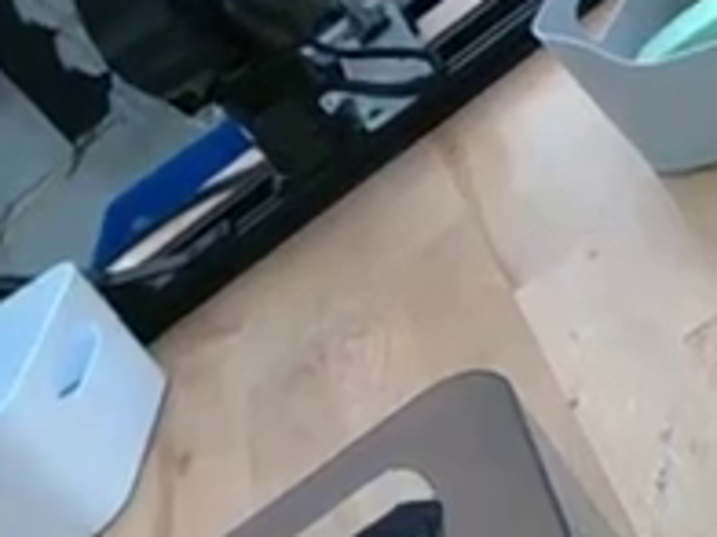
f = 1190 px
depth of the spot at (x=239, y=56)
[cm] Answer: It's about 67.7 cm away.
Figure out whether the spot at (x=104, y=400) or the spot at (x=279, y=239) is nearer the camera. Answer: The spot at (x=104, y=400).
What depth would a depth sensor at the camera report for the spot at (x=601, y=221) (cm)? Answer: Maybe 50.0 cm.
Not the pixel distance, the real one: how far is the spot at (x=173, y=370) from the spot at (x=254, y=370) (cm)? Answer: They're about 8.4 cm apart.
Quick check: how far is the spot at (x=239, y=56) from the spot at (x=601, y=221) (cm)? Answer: Estimated: 26.2 cm.
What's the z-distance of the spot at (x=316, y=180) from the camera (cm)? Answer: Close to 70.9 cm.
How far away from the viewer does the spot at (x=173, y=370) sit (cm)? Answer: The depth is 68.4 cm.
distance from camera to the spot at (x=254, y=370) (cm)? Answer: Roughly 61.7 cm from the viewpoint.
